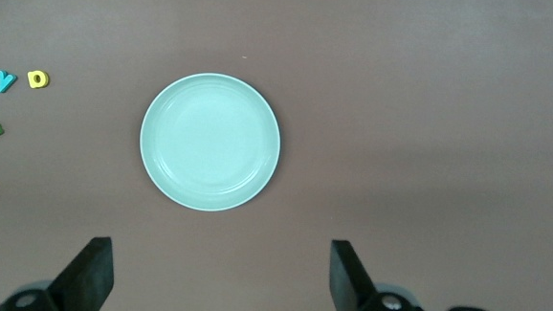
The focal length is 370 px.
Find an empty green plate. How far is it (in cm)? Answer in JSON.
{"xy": [210, 142], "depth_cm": 54.3}
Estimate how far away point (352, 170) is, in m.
0.548
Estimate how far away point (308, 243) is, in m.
0.563
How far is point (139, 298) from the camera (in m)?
0.581
